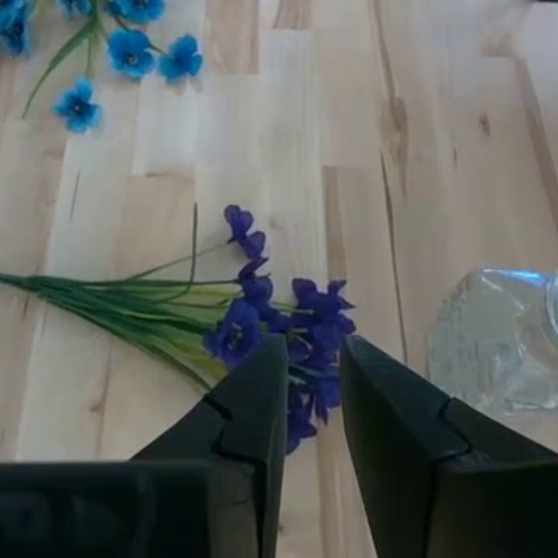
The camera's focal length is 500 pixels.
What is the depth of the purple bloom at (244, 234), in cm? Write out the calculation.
True size ≈ 4.0 cm
Endpoints: (226, 207), (260, 257)
Size in the image = √((260 − 226)² + (257 − 207)²) = 60 px
Distance from the camera = focal length × true size ÷ size in the image = 500 × 4.0 ÷ 60 = 33.3 cm
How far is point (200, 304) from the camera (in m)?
0.293
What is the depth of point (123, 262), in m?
0.314
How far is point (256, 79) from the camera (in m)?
0.377
